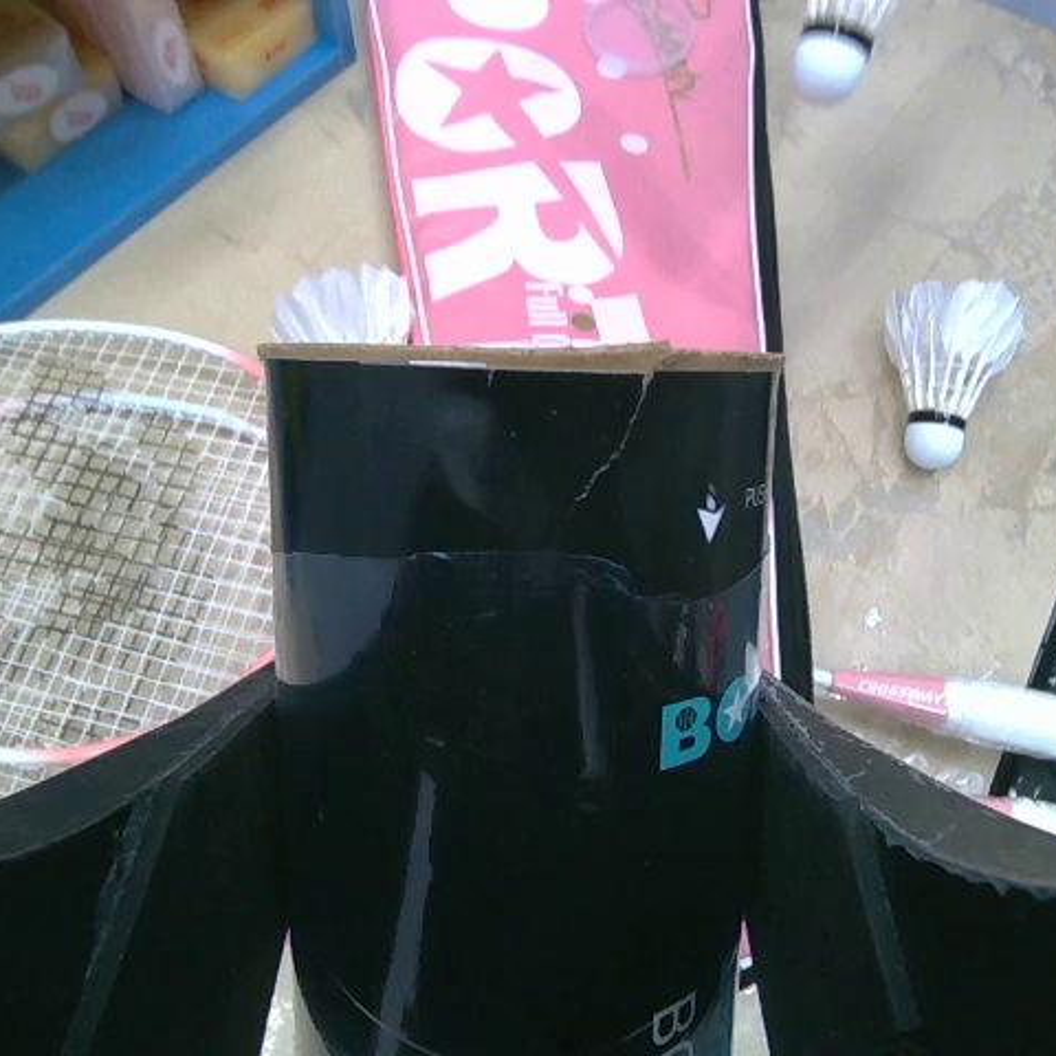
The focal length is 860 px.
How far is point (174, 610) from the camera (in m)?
0.347
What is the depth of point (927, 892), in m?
0.069
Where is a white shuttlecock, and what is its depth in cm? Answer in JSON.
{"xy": [949, 335], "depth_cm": 39.3}
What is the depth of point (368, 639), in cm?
9.5
